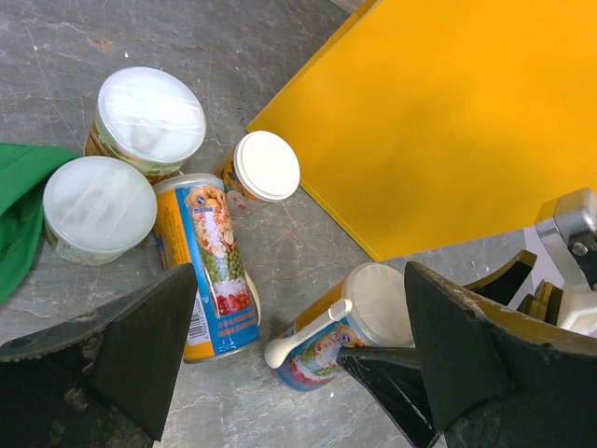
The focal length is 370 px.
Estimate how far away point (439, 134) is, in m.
0.308
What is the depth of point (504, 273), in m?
0.237
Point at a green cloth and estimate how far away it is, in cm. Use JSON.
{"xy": [28, 165], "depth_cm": 24.2}
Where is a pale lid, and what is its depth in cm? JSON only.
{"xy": [100, 204], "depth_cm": 24.0}
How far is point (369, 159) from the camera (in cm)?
36.1
